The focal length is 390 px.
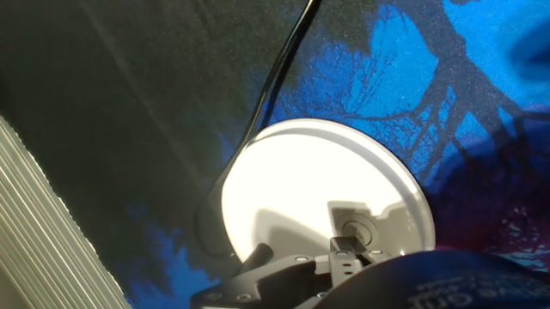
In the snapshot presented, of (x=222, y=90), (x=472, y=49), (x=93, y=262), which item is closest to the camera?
(x=472, y=49)

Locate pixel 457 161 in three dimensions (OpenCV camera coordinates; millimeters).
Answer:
(93, 3, 206)

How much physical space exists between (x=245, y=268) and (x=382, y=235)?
9.1 cm

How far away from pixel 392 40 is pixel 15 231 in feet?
1.902

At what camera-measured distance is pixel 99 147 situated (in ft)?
1.192

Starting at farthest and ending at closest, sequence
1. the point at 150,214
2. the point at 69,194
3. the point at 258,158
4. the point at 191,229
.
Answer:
the point at 69,194
the point at 150,214
the point at 191,229
the point at 258,158

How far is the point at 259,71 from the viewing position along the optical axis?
0.245 m

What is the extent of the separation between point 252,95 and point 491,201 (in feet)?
0.500

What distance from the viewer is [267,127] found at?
0.831 ft

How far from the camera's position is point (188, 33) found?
261 millimetres

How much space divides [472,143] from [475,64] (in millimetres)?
40

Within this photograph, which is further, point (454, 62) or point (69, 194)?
point (69, 194)

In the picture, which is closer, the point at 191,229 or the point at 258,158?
the point at 258,158

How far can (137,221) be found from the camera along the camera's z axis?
1.250ft

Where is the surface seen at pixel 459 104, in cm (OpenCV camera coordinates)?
(8.9, -2.6, 19.5)

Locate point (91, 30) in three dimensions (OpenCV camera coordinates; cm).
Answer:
(-14.8, -9.8, 30.5)

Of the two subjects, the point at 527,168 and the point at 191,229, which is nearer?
the point at 527,168

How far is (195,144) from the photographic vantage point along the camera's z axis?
0.299 meters

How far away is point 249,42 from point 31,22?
0.224 metres

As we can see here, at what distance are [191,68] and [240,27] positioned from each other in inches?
2.08

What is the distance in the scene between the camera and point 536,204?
0.194 meters

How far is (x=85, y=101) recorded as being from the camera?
346 mm

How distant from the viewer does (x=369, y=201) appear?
0.214 m
